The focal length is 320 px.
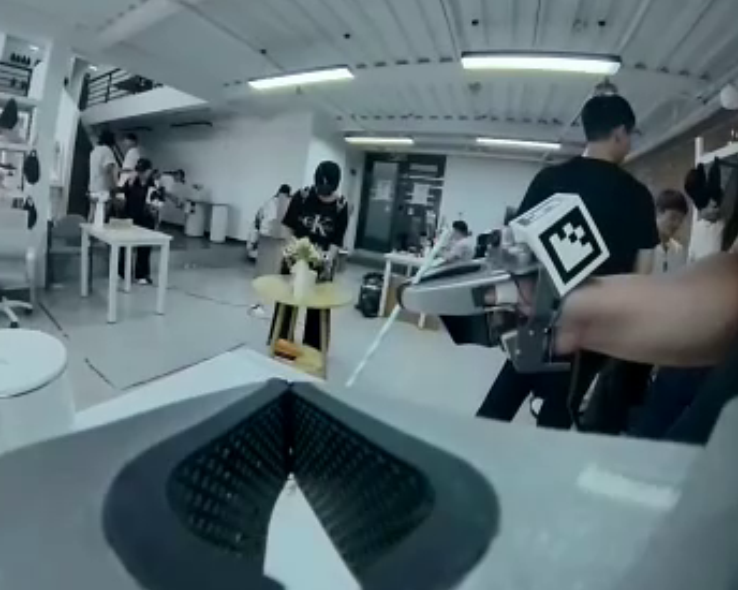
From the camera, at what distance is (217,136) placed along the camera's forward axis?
4.42 meters

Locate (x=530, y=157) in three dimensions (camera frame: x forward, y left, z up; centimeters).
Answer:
(497.8, -275.2, 210.0)

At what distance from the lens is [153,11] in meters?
1.60

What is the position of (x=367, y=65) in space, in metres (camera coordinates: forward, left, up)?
(3.003, -0.105, 2.459)

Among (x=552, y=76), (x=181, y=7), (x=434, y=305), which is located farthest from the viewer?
(x=552, y=76)

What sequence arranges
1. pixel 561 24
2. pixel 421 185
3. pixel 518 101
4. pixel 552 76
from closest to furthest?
pixel 561 24
pixel 552 76
pixel 518 101
pixel 421 185

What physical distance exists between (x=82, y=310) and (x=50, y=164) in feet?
4.95

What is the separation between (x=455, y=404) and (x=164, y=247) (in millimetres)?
2658

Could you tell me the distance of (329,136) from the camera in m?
4.67

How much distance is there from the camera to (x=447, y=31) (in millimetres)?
2253

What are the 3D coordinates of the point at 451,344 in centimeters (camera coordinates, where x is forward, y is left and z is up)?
(349.5, -85.3, -51.6)

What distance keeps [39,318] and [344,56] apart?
3.86 meters

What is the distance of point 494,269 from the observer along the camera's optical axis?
1.072 feet

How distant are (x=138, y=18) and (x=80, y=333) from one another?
2.80 m

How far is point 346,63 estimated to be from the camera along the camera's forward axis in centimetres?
297.0

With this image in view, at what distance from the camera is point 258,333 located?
282.8 cm

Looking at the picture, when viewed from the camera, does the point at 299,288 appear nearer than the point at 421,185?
Yes

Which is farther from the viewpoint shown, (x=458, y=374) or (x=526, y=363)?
(x=458, y=374)

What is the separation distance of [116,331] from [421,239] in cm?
342.9

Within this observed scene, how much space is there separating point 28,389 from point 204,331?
265.1 cm

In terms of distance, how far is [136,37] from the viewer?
209.1cm

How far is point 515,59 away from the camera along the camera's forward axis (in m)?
1.99

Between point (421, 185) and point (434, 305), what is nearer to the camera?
point (434, 305)
